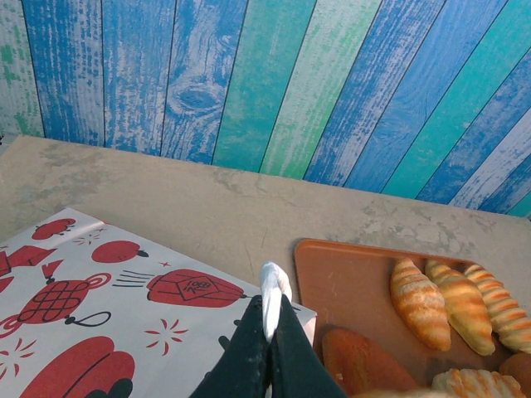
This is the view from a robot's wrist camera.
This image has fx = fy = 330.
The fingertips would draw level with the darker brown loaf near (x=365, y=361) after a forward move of 0.167 m.
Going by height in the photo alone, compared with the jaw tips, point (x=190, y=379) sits lower.
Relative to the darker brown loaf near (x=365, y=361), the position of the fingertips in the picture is higher.
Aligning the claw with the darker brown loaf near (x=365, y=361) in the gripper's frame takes 0.108 m to the right and 0.250 m down.
